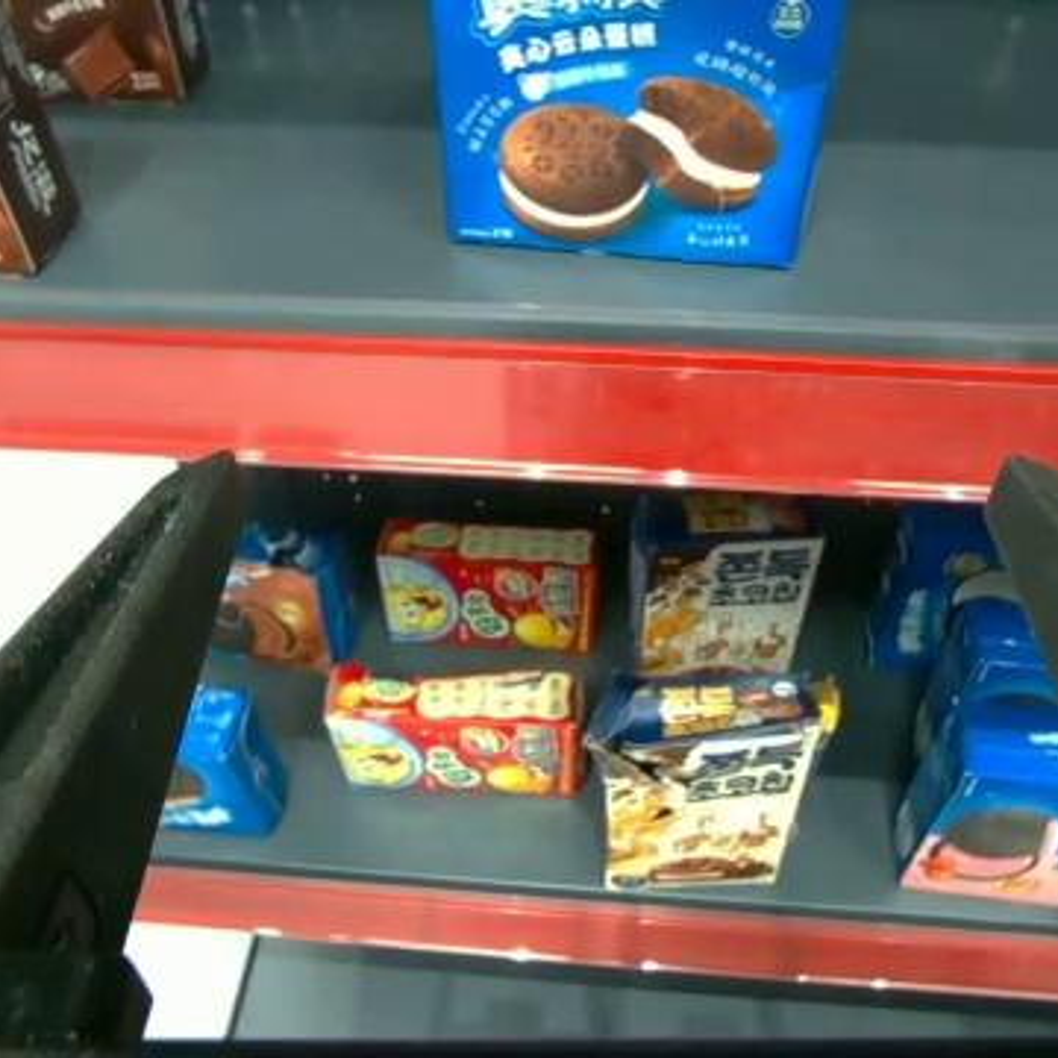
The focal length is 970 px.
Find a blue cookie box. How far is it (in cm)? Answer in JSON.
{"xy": [759, 45], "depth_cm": 25.0}
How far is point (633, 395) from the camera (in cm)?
27.6
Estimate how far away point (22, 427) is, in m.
0.30
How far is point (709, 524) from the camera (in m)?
0.56
